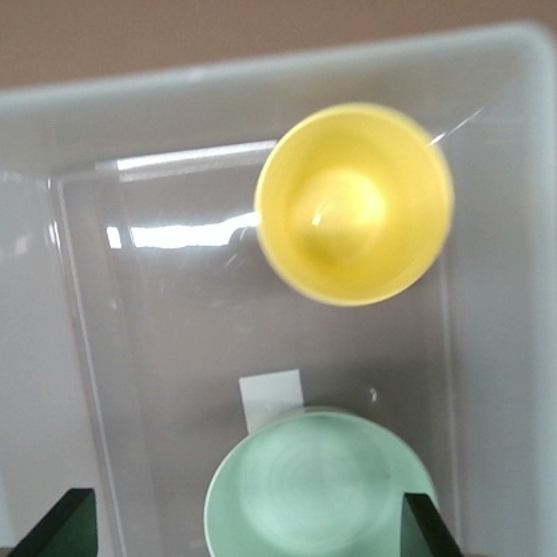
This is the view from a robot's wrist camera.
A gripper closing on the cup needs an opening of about 7.8 cm.
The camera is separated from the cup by 28.5 cm.
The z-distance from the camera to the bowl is 31.4 cm.
